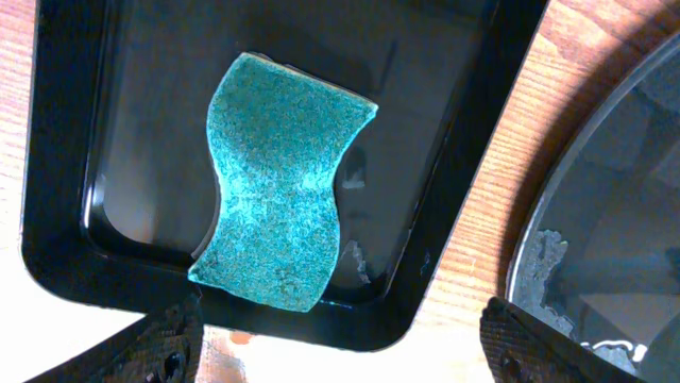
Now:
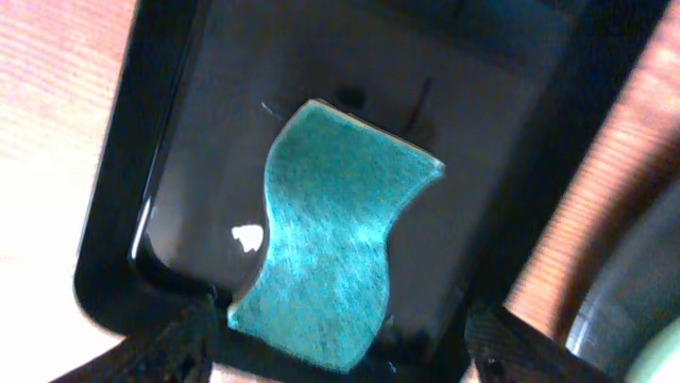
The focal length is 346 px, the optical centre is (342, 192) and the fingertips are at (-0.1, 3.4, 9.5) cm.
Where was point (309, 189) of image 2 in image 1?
[250, 140]
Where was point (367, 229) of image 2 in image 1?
[311, 175]
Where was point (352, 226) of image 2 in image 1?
[296, 172]
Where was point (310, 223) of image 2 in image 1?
[256, 174]
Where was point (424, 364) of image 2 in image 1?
[382, 300]
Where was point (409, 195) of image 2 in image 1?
[348, 138]
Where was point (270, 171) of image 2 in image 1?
[211, 126]
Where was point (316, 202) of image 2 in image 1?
[258, 153]
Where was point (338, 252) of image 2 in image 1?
[285, 199]
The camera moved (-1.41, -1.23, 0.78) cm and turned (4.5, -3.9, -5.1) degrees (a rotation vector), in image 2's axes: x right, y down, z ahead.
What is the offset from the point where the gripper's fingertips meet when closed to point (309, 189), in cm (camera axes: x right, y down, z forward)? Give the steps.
In image 1: (250, 140)
Lens distortion: small
With the camera's turn undone = (250, 140) rotated by (-4.5, 3.9, 5.1) degrees = (279, 161)
Parallax in x = 279 - 309 = -30 px
Pixels from centre = 279 - 342 = -63 px
Depth = (focal length * move right - pixels from centre * move ahead) / parallax = (346 * (-1.41) - (-63) * 0.78) / (-30) = (-487.86 - (-49.14)) / (-30) = -438.72 / (-30) = 14.6 cm
Right of the camera = (x - centre x) * depth / focal length = (309 - 342) * 14.6 / 346 = -1.4 cm
Down from the camera = (y - centre y) * depth / focal length = (189 - 192) * 14.6 / 346 = -0.1 cm
From the fingertips = (right, down, depth) - fingertips = (-1.4, -0.1, 14.6) - (-0.1, 3.4, 9.5) = (-1.3, -3.5, 5.1) cm
Between the fingers? no
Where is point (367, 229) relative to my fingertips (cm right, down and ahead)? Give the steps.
In image 1: (311, 175)
Lens distortion: small
With the camera's turn undone = (311, 175) rotated by (-4.5, 3.9, 5.1) degrees = (335, 201)
Parallax in x = 335 - 367 = -32 px
Pixels from centre = 335 - 342 = -7 px
Depth = (focal length * move right - pixels from centre * move ahead) / parallax = (346 * (-1.41) - (-7) * 0.78) / (-32) = (-487.86 - (-5.46)) / (-32) = -482.4 / (-32) = 15.1 cm
Right of the camera = (x - centre x) * depth / focal length = (367 - 342) * 15.1 / 346 = 1.1 cm
Down from the camera = (y - centre y) * depth / focal length = (229 - 192) * 15.1 / 346 = 1.6 cm
From the fingertips = (right, down, depth) - fingertips = (1.1, 1.6, 15.1) - (-0.1, 3.4, 9.5) = (1.2, -1.8, 5.6) cm
Between the fingers? no
